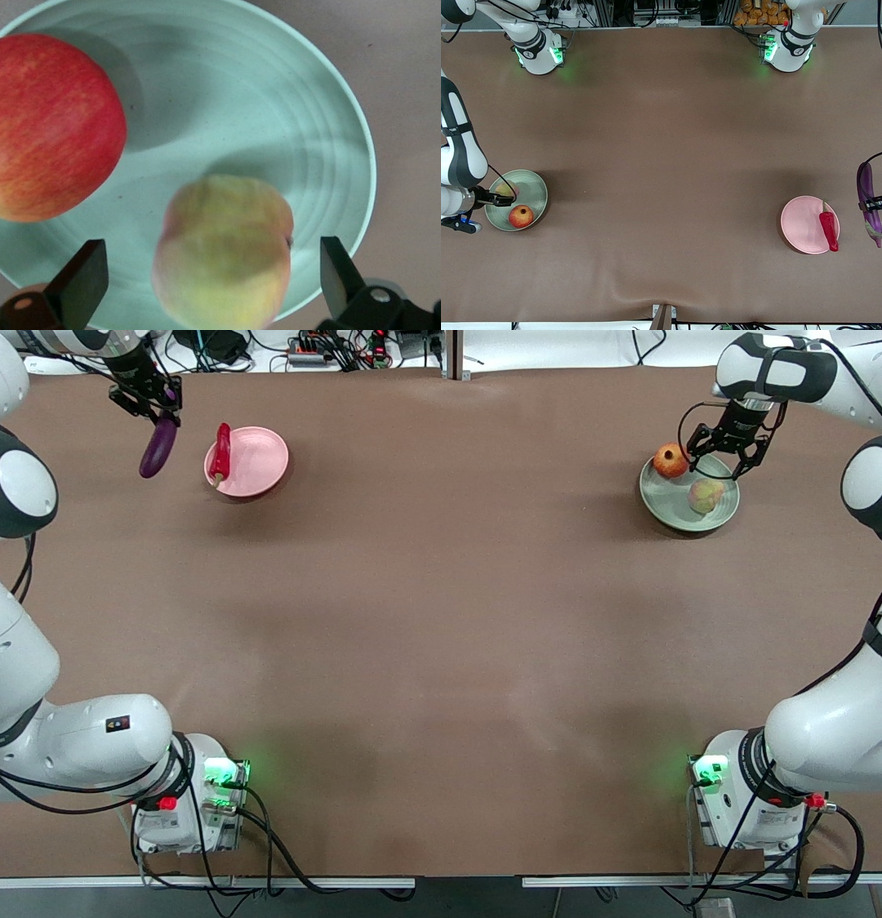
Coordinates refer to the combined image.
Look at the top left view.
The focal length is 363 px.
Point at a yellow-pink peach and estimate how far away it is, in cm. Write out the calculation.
Pixel: (224, 253)
Opposite edges: (156, 248), (290, 264)
Apparent size = sqrt((290 - 156)**2 + (264 - 248)**2) = 135 px
Physical size ~ 6.6 cm
Distance from the camera = focal length * physical size / apparent size = 363 * 6.6 / 135 = 17.7 cm
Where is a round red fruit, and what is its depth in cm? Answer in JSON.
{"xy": [25, 127], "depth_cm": 12.8}
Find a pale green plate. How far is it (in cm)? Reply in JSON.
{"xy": [245, 76], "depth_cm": 19.0}
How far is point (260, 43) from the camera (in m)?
0.18
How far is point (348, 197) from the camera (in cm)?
20.2
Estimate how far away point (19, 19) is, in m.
0.16
